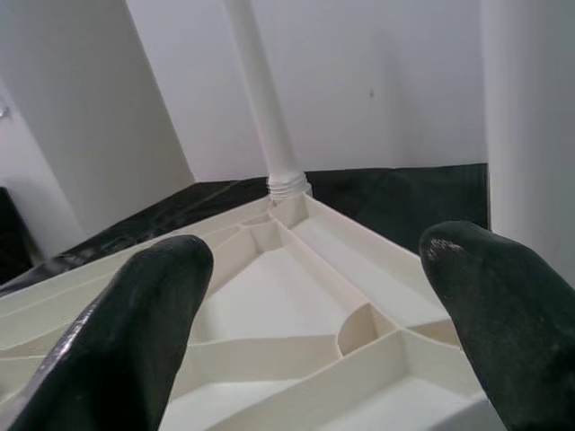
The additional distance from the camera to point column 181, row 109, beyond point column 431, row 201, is 17in.
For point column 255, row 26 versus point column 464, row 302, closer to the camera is point column 464, row 302.
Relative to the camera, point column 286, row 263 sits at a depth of 13in.
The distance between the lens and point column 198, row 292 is 4in.
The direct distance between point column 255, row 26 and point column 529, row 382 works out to 17in.
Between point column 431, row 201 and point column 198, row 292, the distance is 13in.
